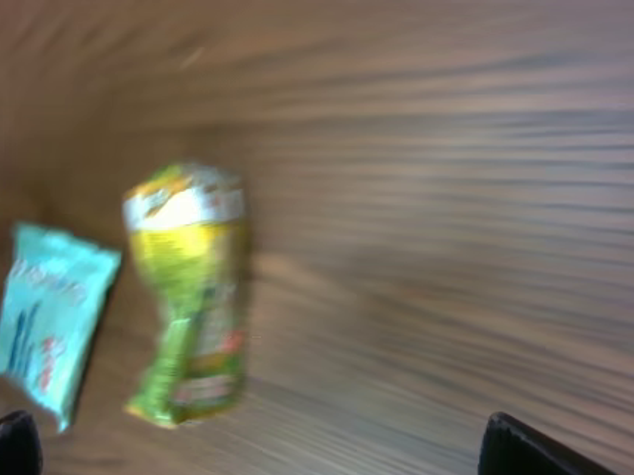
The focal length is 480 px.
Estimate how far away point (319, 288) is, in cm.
26.3
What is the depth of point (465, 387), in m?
0.236
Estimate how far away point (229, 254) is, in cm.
24.6
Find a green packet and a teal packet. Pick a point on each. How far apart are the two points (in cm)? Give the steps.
Green packet: pixel (185, 216), depth: about 23.2 cm
Teal packet: pixel (61, 278), depth: about 31.2 cm
Difference across the image: about 9.9 cm
Depth difference = 31.2 - 23.2 = 8.0 cm
Total distance = sqrt(difference across the image^2 + depth difference^2) = sqrt(9.9^2 + 8.0^2) = 12.7 cm
